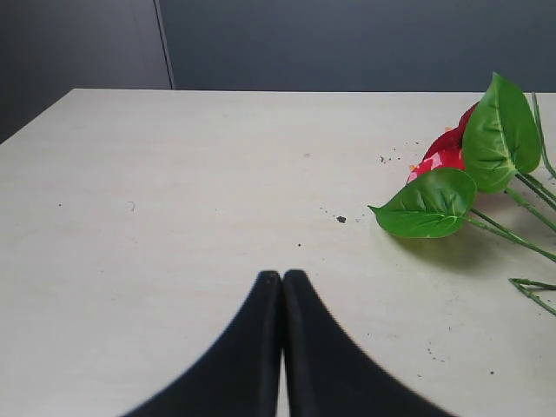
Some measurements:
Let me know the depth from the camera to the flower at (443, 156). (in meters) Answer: 0.380 m
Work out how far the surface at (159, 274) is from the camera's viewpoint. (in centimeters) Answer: 35.4 cm
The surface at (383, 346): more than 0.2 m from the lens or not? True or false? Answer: true
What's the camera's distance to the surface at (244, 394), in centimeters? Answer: 6.3 cm
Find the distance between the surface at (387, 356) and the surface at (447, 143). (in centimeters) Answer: 19.9 cm
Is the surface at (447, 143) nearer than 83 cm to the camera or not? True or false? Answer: true
